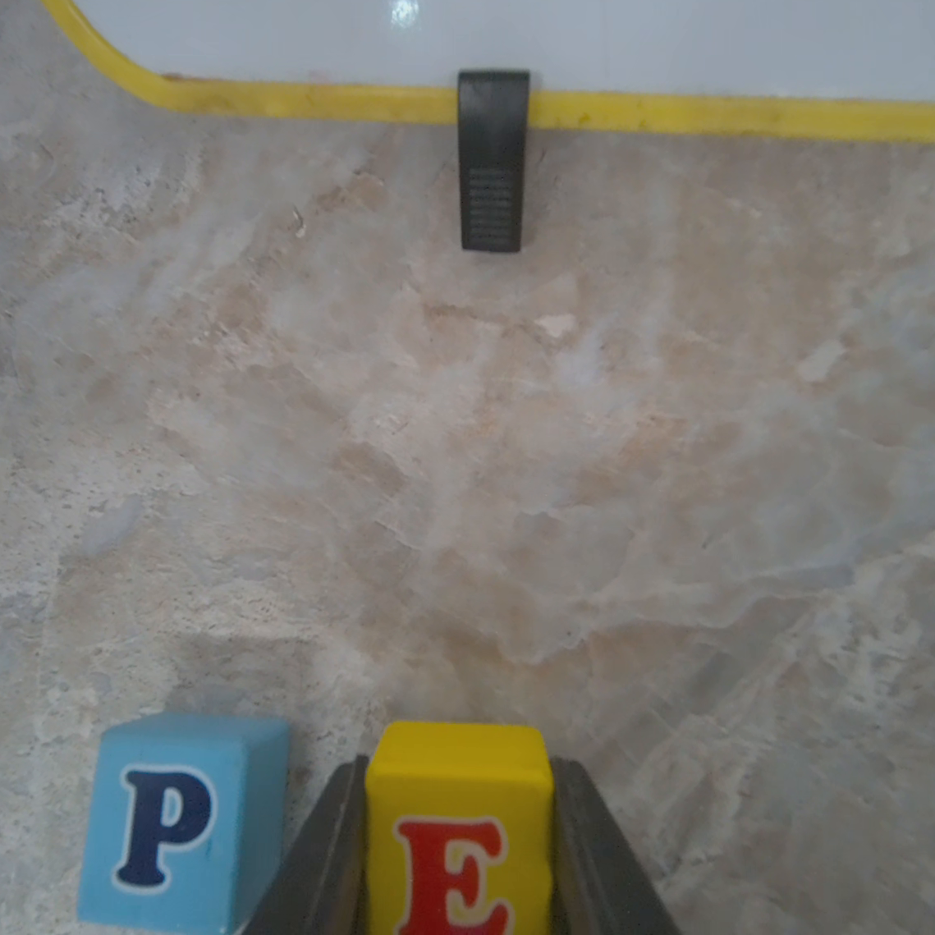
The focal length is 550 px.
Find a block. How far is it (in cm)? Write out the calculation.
Pixel: (189, 776)
Opposite edges: (89, 810), (282, 832)
Span in pixels = √((282 - 89)² + (832 - 810)²) = 194 px
Real span ≈ 3.4 cm
Distance = focal length × real span / span in pixels = 550 × 3.4 / 194 = 9.6 cm
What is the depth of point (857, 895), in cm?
9.8
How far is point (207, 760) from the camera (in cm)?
9.8
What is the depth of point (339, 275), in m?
0.135
